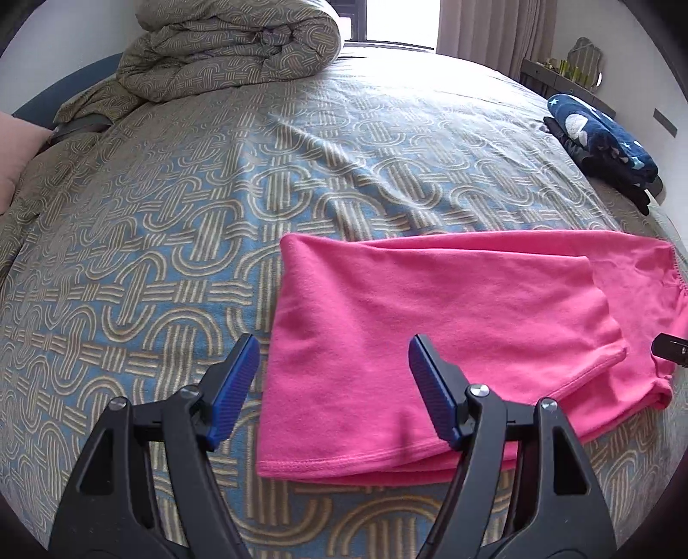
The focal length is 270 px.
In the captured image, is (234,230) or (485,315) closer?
(485,315)

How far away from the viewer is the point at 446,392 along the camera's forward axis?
76 mm

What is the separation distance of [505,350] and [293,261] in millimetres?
139

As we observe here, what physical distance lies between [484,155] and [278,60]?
0.512 metres

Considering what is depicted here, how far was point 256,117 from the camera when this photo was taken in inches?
13.83

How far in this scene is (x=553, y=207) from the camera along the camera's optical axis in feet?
0.710

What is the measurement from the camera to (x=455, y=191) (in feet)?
0.750

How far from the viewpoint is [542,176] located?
252 millimetres

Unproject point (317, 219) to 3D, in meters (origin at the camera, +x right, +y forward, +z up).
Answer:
(-0.013, 0.213, 0.046)

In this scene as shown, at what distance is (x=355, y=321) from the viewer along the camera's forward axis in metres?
0.142

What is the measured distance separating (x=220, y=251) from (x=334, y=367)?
131 mm

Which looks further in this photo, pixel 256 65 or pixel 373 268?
pixel 256 65

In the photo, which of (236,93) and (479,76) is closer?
(236,93)

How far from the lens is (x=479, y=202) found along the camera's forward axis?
219 mm

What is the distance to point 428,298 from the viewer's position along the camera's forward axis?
152 mm

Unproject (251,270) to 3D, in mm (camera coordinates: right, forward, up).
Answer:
(-59, 186, 4)

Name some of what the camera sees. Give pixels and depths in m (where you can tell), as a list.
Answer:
- patterned bedspread (171,214): 0.225 m
- rolled duvet (232,47)

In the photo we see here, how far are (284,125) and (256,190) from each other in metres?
0.155
